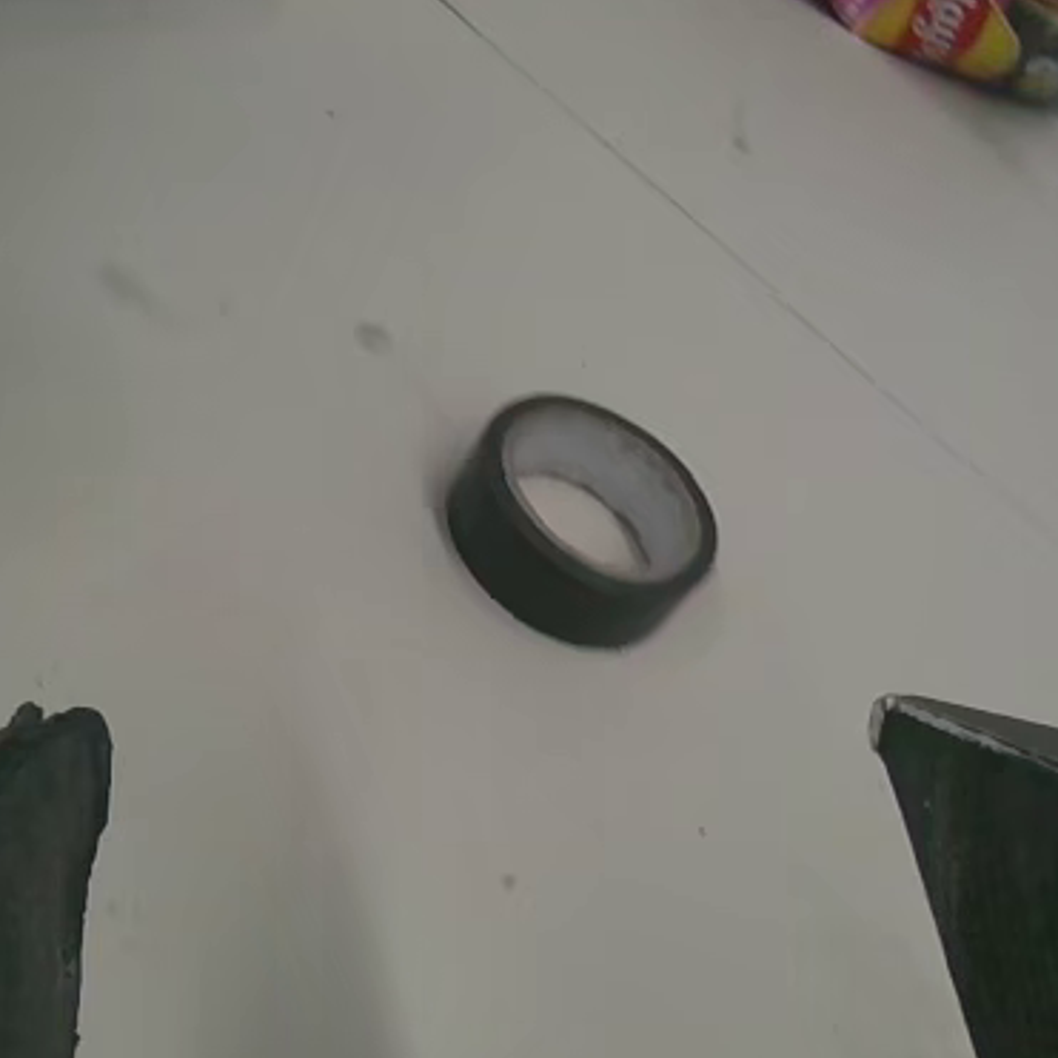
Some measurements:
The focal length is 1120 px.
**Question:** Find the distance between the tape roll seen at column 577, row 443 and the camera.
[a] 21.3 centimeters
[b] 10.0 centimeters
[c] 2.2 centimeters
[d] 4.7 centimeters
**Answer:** [a]

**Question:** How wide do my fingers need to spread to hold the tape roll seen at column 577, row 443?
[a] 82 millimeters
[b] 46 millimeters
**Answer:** [b]

